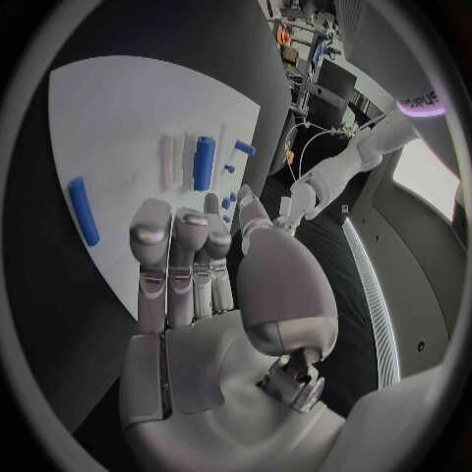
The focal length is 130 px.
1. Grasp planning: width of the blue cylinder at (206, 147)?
~2.5 cm
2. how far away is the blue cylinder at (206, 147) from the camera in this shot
~14.9 cm
